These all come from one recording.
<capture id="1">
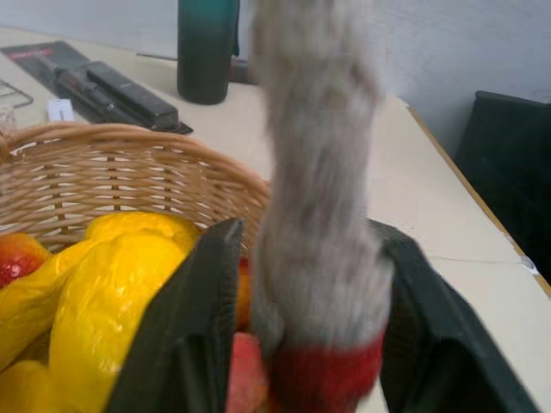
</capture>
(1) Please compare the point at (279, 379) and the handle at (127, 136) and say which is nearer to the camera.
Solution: the point at (279, 379)
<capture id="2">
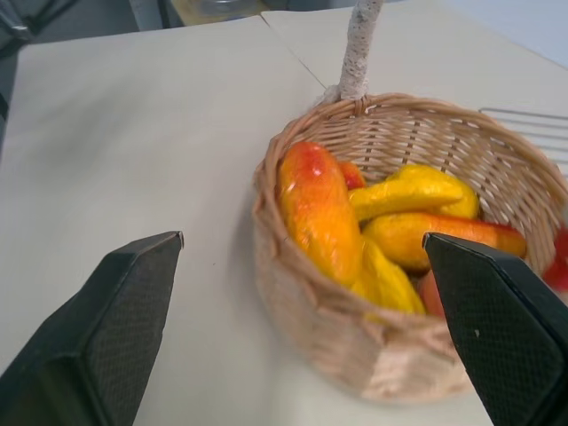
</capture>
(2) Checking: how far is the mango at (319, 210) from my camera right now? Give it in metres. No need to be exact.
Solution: 0.20 m
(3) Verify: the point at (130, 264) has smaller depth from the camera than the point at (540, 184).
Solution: yes
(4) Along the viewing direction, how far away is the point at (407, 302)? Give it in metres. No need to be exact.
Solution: 0.19 m
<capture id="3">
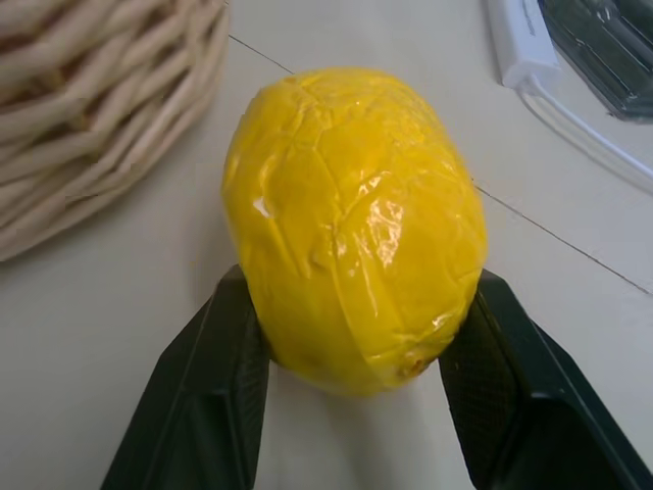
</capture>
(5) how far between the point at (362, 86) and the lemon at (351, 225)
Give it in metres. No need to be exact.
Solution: 0.03 m
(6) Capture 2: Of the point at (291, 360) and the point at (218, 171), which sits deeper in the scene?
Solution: the point at (218, 171)
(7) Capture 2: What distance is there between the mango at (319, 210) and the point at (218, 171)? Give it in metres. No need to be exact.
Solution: 0.18 m
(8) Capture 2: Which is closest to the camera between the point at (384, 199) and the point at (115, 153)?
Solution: the point at (384, 199)
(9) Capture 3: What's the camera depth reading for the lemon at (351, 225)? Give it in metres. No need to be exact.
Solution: 0.06 m
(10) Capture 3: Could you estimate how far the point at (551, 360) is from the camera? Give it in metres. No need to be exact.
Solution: 0.06 m
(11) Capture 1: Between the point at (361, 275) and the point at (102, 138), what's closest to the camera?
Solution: the point at (361, 275)
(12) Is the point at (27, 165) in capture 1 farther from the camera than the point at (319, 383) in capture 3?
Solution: yes
